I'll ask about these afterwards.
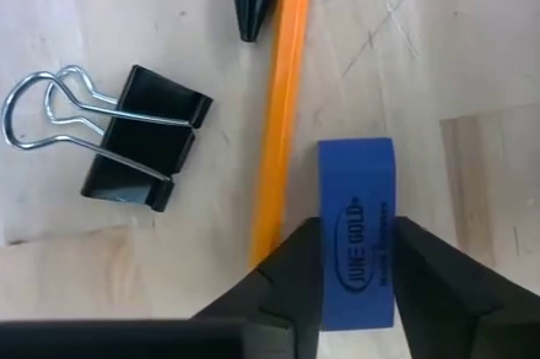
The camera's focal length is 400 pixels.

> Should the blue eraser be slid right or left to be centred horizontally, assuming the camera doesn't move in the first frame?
left
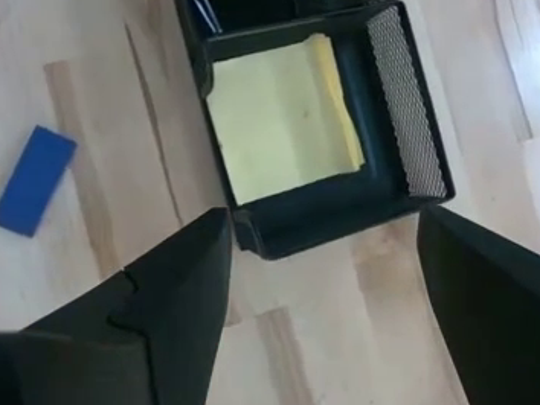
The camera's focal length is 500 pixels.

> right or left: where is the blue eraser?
left
